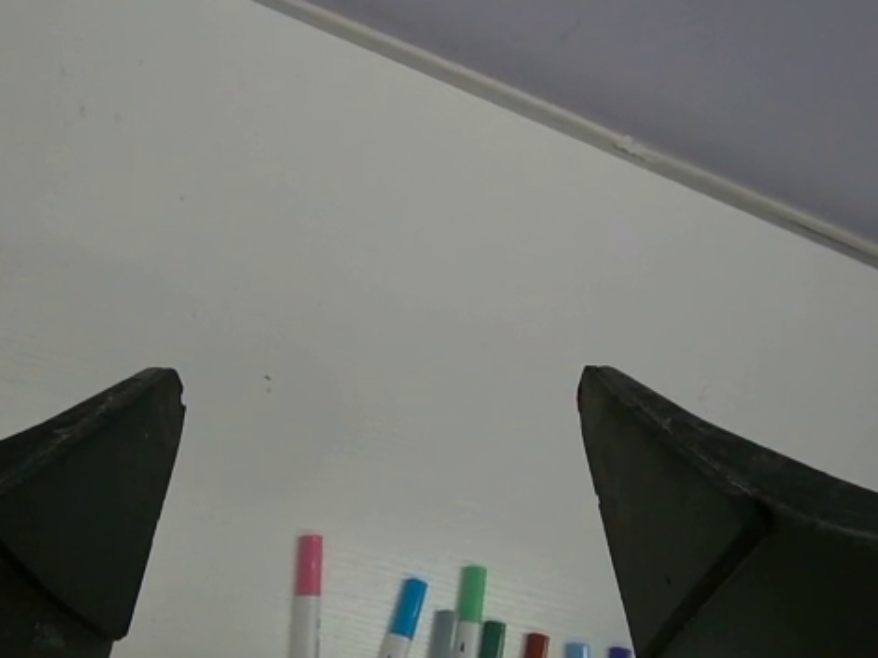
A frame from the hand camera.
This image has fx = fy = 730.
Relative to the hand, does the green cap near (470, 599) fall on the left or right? right
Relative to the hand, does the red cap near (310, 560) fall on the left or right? left
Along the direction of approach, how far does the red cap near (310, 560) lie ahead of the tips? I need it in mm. 52
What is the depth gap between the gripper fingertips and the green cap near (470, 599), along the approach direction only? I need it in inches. 1.7
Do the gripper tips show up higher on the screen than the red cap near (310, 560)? yes
